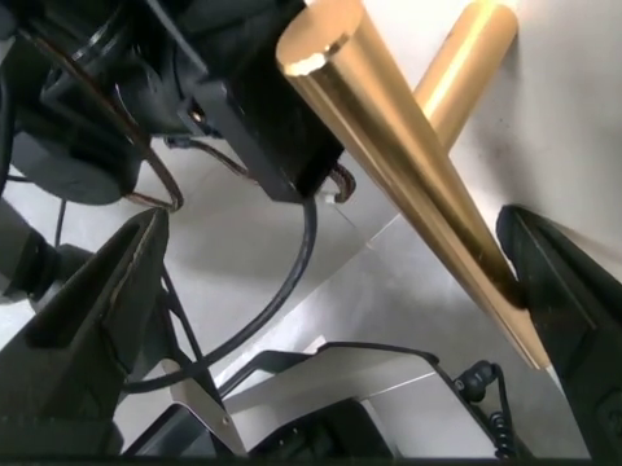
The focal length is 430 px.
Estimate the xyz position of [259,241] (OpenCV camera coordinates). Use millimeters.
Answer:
(-98, 16, 813)

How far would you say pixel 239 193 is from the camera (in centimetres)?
72.0

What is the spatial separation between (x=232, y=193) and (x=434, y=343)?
462mm

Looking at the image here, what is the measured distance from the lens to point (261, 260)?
2.789ft

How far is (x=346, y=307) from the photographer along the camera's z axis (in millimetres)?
961

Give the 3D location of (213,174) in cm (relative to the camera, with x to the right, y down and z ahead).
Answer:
(-15.7, -9.5, 67.5)

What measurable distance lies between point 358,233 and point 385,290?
0.136 metres

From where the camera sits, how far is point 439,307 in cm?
81.7

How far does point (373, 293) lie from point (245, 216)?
34.6cm

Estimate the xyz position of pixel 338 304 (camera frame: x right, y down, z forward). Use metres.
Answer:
(0.064, 0.166, 0.980)

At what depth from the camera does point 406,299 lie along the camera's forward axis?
34.39 inches

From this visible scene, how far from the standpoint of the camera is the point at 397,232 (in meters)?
0.945

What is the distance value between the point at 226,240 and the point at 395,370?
1.309 ft

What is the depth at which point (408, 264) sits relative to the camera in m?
0.898

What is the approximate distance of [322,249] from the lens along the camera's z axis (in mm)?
917

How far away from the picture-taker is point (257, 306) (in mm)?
944
